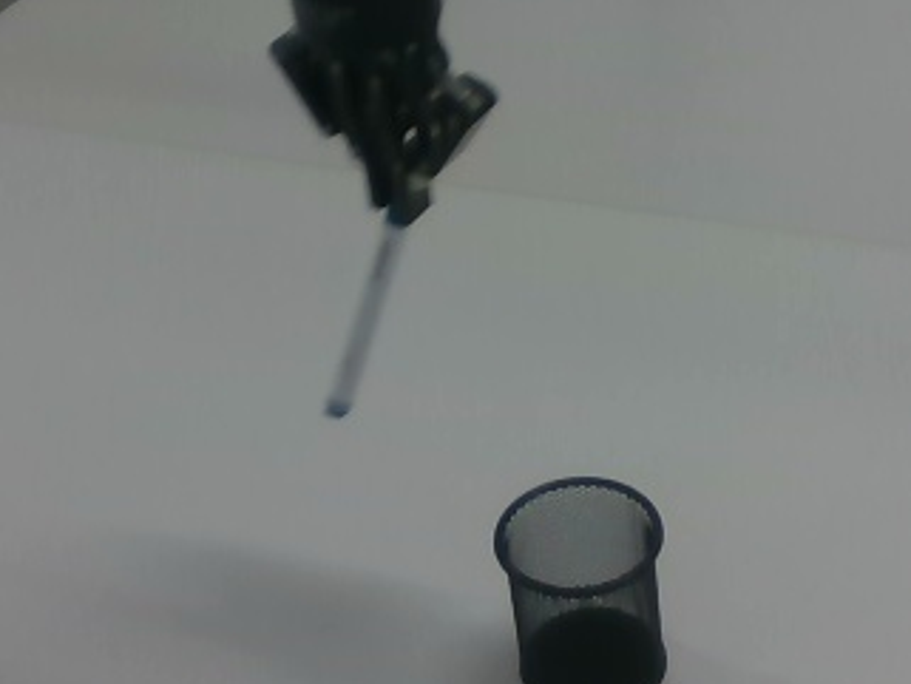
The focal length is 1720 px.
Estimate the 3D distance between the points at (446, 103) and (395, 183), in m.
0.074
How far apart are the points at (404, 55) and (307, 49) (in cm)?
7.8
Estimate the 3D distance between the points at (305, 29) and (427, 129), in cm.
9.7
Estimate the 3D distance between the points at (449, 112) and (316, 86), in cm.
9.7
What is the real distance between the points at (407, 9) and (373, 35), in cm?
2.0
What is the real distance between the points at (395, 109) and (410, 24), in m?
0.059
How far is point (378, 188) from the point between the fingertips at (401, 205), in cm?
1.8
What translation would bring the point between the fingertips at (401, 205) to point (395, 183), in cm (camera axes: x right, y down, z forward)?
-0.3, -1.1, -3.0
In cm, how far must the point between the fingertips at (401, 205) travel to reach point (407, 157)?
5.4
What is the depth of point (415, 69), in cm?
84.0
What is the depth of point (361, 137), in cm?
90.2
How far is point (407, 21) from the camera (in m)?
0.819
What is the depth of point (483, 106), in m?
0.850
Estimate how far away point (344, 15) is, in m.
0.811
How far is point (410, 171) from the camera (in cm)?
90.2
